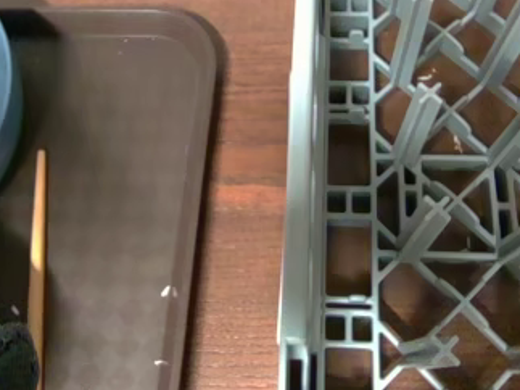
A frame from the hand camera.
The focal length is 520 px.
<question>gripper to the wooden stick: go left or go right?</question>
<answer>Left.</answer>
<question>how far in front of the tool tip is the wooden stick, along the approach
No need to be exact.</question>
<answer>About 19 cm.</answer>
